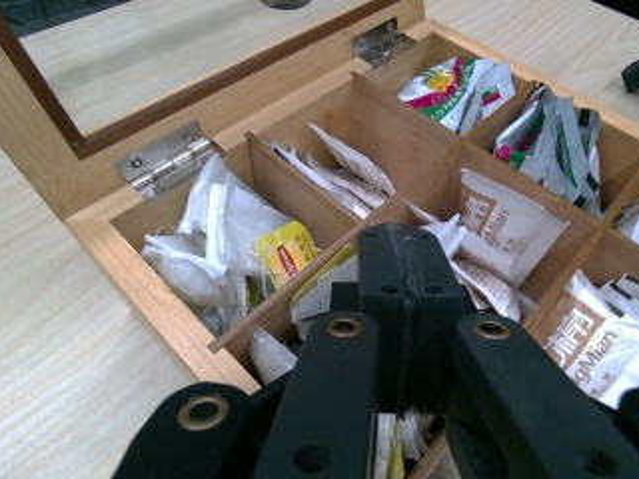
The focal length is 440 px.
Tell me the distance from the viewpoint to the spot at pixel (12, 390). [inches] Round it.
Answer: 8 inches
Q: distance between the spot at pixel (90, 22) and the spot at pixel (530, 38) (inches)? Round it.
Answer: 16 inches
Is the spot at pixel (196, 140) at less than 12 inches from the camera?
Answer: Yep
